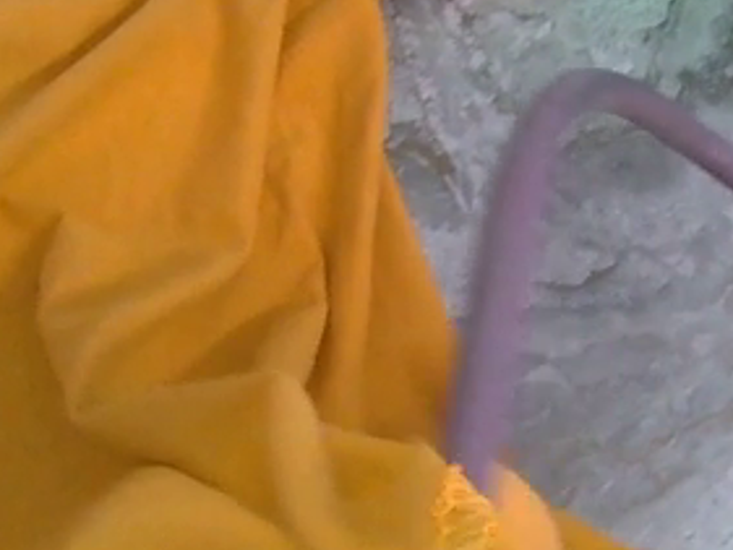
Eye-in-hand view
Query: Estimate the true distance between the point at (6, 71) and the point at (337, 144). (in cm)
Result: Around 11.3 centimetres, point to point.
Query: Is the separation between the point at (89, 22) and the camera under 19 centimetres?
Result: Nope.
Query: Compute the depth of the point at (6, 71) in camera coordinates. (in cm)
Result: 37.6 centimetres.
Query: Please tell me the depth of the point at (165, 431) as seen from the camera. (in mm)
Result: About 287 millimetres.
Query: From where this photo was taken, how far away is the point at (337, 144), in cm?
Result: Close to 39.3 centimetres.
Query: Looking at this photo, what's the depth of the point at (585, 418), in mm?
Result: Maybe 381 millimetres.
